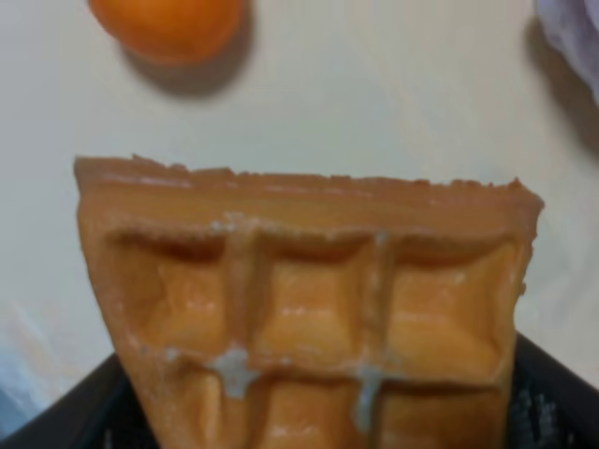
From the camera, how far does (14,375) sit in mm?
320

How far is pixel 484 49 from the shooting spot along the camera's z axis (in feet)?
0.96

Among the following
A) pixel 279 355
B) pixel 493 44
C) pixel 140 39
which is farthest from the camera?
pixel 493 44

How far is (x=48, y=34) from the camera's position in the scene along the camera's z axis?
0.983 ft

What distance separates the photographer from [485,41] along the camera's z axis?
29.1cm

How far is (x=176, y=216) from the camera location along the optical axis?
3.05 inches

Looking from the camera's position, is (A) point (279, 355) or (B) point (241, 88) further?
(B) point (241, 88)

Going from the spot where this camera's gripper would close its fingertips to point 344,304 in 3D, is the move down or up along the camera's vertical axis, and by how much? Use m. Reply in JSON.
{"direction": "up", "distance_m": 0.018}

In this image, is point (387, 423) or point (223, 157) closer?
point (387, 423)

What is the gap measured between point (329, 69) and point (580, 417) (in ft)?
0.77

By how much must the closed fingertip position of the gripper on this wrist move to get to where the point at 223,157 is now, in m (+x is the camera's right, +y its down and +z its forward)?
(-0.044, -0.066, 0.183)

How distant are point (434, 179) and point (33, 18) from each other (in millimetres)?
225

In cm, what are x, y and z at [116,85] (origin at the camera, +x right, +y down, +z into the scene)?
(-9.7, -7.3, 30.1)

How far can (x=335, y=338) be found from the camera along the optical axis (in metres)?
0.08

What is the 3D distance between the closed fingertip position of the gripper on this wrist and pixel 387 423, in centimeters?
3.9

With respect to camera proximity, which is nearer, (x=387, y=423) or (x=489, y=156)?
(x=387, y=423)

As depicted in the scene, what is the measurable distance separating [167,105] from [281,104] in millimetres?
60

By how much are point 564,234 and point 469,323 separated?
243 millimetres

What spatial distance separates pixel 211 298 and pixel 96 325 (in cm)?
25.6

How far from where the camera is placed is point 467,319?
8.4 cm

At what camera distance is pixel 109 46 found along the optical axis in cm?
29.9

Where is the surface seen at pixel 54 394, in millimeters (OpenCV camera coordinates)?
(-137, 94, 320)

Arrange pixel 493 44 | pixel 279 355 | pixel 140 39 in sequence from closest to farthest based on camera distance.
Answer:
pixel 279 355 < pixel 140 39 < pixel 493 44

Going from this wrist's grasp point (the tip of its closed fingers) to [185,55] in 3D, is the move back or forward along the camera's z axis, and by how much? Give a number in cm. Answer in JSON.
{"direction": "forward", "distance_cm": 13.9}

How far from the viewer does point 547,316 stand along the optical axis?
0.999 ft

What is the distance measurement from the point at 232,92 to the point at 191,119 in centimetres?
2.6

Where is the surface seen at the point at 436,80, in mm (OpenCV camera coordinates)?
(69, -74, 294)
